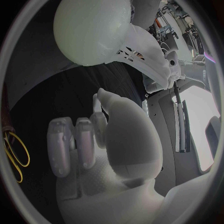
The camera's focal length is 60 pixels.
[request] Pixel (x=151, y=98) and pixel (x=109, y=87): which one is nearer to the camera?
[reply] pixel (x=109, y=87)
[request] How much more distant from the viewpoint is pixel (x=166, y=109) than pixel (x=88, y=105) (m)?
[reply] 0.91
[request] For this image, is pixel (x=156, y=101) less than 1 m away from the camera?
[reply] No
